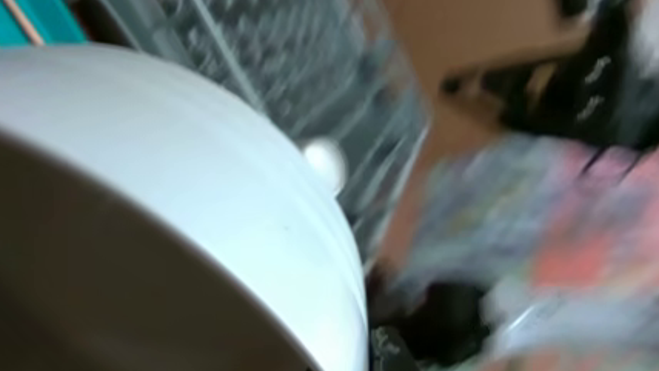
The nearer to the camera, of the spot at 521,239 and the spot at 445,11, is the spot at 445,11.
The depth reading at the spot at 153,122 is 7.0 cm.
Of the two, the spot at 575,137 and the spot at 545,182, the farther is the spot at 545,182.
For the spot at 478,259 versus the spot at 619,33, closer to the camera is the spot at 619,33.
